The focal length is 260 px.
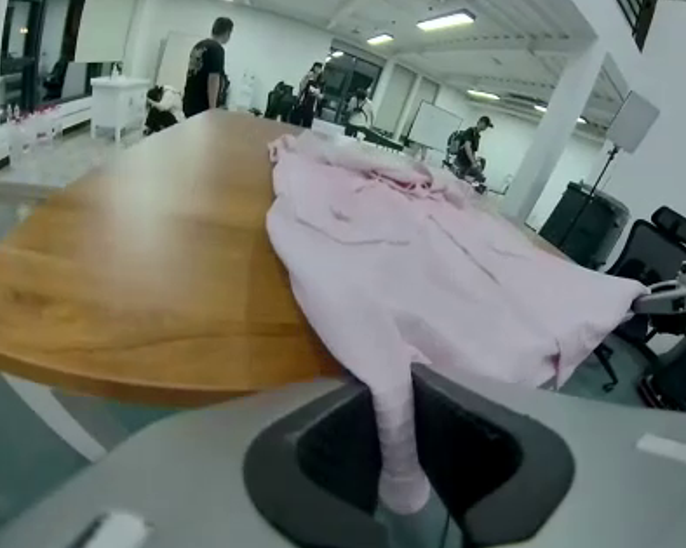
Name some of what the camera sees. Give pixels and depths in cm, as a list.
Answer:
- white column [570, 129]: 158.8 cm

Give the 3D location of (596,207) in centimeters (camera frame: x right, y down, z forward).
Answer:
(200.3, -47.8, 146.3)

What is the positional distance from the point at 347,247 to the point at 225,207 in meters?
0.156

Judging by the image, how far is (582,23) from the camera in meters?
0.991

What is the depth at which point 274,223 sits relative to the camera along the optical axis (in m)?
0.272

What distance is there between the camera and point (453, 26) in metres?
2.738

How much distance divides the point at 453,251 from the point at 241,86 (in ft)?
22.624

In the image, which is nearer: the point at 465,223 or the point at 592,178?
the point at 465,223

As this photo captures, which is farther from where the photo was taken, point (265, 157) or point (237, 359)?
point (265, 157)

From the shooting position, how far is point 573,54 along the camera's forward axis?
128.3cm

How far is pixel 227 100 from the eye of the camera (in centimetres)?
529.9

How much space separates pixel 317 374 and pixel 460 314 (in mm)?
140

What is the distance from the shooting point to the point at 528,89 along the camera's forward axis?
3.574m

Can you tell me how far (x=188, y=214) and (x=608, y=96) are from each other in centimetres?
512.2

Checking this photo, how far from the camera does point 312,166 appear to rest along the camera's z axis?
455 millimetres

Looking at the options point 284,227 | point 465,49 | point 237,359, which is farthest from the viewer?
point 465,49

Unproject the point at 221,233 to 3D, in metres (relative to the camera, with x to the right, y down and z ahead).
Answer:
(-0.123, -0.038, 0.260)

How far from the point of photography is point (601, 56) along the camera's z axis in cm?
112.8
